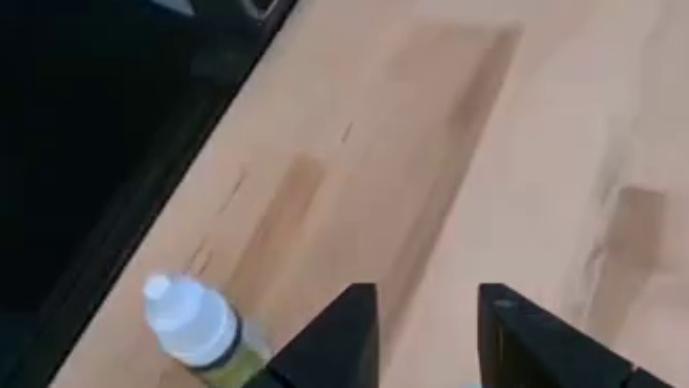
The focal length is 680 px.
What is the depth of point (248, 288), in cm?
20.5
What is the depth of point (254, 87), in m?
0.257
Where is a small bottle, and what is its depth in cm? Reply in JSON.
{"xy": [212, 340], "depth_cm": 16.6}
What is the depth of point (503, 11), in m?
0.247
